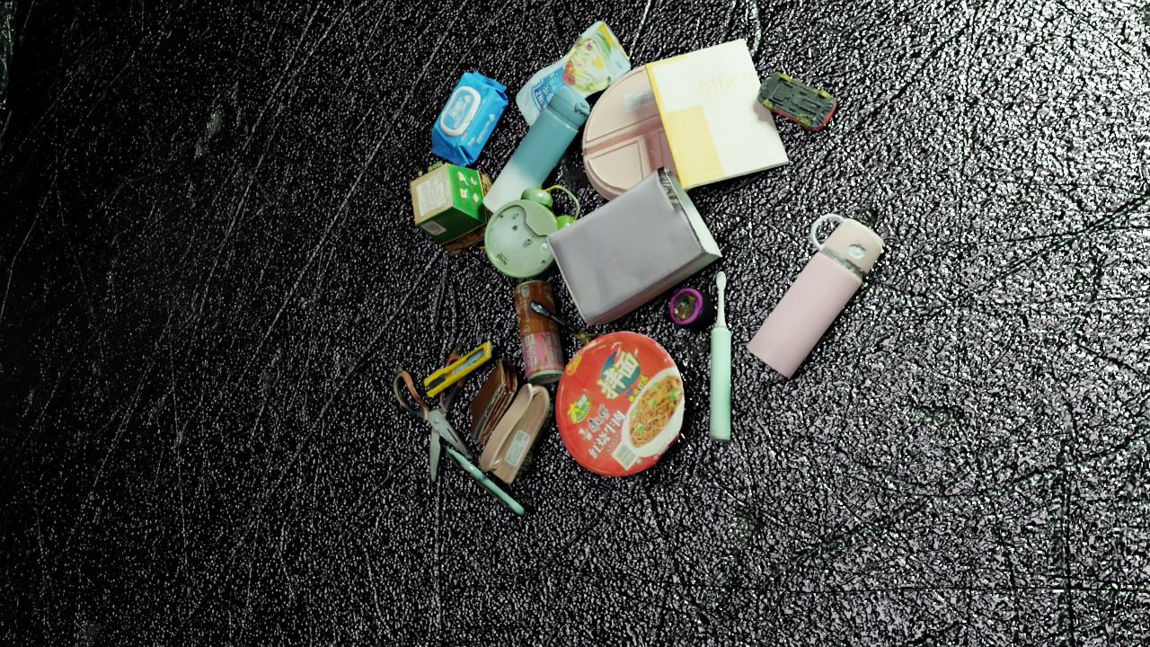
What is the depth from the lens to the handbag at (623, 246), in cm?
112.8
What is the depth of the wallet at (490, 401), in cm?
121.4
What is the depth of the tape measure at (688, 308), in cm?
109.9
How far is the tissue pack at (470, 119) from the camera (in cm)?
138.3
